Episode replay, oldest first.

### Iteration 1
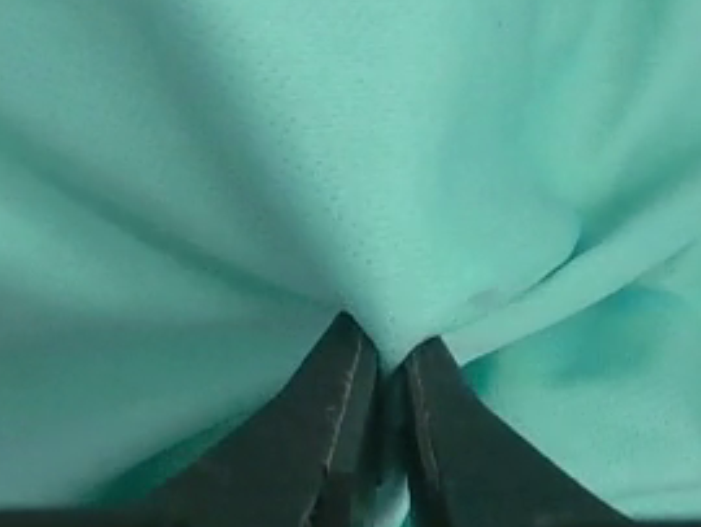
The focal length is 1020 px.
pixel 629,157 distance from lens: 19.6 cm
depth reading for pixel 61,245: 16.0 cm

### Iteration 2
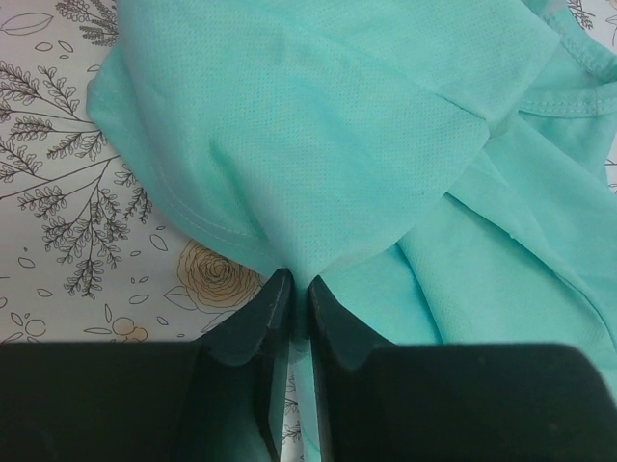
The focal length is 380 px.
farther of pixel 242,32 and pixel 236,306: pixel 236,306

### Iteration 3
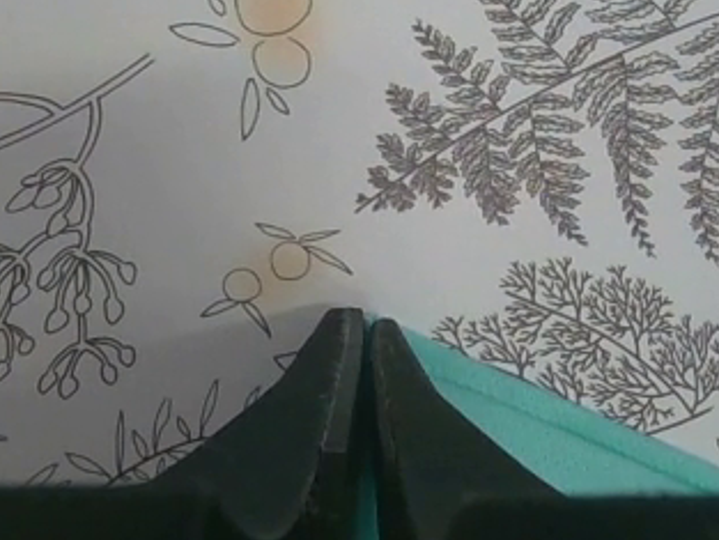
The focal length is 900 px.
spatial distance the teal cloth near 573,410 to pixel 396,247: 4.2 cm
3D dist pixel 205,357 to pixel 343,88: 5.1 cm
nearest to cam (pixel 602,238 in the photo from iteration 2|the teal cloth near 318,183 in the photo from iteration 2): the teal cloth near 318,183 in the photo from iteration 2
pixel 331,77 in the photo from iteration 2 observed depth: 16.0 cm
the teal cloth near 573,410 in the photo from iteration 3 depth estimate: 15.9 cm
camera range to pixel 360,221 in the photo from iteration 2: 15.3 cm
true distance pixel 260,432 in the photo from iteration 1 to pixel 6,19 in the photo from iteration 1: 8.8 cm
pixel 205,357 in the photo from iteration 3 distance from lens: 15.1 cm
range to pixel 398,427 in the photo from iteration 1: 12.5 cm
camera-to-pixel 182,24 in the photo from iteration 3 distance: 14.8 cm
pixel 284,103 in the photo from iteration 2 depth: 15.3 cm
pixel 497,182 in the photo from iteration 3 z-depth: 15.6 cm
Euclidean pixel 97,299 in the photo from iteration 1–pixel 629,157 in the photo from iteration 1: 10.4 cm
